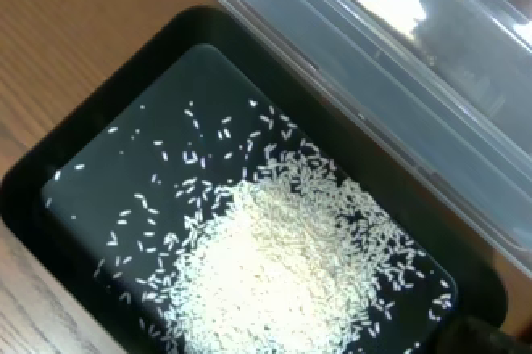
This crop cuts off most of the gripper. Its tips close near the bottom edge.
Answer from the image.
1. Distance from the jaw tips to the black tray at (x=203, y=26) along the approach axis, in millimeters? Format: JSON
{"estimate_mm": 293}
